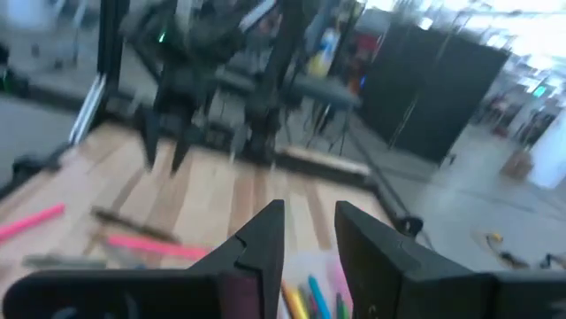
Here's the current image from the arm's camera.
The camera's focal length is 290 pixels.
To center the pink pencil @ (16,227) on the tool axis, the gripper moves 356 mm left and 153 mm down.
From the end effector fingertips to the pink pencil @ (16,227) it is 445 mm.
